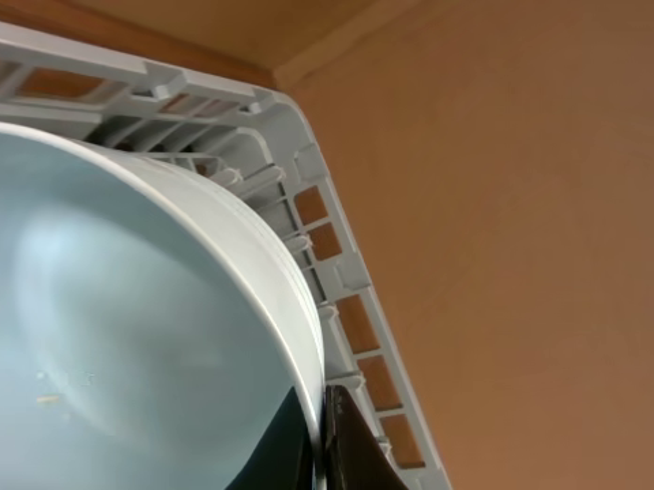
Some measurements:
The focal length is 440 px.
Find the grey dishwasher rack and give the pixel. [334, 232]
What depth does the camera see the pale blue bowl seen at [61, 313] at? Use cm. 14.1 cm
